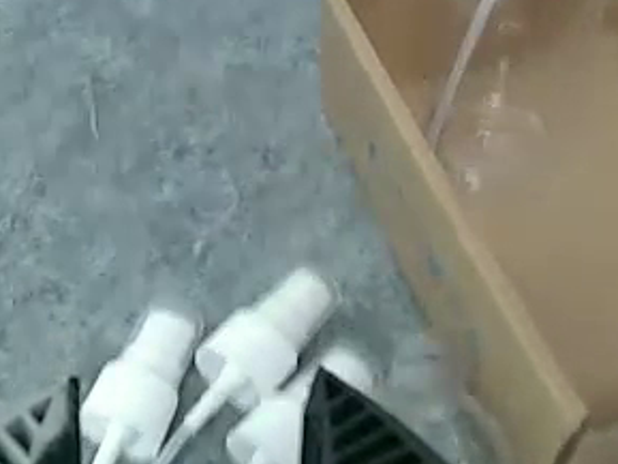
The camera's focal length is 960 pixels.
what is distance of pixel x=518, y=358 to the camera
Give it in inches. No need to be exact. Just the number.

9

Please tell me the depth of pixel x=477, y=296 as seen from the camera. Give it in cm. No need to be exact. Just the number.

24

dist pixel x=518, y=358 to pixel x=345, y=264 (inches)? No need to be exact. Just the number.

3

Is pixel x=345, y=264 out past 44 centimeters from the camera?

No

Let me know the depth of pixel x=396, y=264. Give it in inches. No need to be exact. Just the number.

11

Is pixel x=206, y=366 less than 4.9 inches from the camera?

No

